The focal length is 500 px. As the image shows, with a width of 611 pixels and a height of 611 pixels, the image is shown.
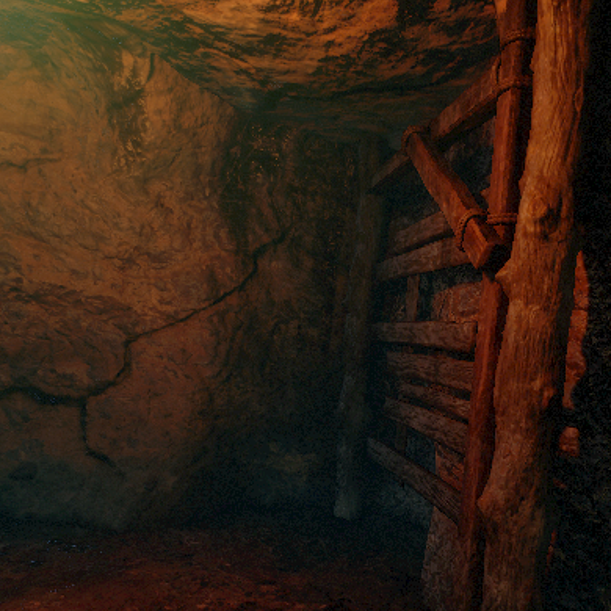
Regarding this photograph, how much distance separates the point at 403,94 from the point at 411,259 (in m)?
1.55

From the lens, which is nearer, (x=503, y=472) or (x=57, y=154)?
(x=503, y=472)

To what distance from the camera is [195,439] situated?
5638mm

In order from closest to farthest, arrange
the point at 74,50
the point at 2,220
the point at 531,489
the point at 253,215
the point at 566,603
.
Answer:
the point at 531,489 < the point at 566,603 < the point at 74,50 < the point at 2,220 < the point at 253,215

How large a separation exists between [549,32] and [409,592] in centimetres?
406

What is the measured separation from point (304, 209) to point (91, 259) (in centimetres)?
240

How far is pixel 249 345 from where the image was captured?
610 cm

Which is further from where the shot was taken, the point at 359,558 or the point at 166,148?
the point at 166,148

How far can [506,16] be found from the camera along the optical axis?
328 centimetres

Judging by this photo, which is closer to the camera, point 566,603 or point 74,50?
point 566,603

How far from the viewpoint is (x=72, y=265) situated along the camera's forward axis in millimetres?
5636

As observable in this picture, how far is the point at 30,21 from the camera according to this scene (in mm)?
4910

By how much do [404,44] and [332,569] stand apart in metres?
4.54

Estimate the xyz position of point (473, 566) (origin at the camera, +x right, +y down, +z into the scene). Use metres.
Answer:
(1.10, 1.72, 2.97)

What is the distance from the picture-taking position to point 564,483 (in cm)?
311

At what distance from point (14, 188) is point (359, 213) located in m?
3.47

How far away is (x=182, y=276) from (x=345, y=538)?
11.1ft

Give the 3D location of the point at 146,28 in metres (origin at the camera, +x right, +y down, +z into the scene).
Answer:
(-1.23, -2.20, 4.69)

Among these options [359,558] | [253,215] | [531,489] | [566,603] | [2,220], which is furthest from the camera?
[253,215]

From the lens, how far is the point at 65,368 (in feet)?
18.8

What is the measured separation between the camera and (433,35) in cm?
408

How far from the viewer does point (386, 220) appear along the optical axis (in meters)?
6.35

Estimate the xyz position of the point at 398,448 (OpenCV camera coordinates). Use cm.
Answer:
(98, 150, 499)
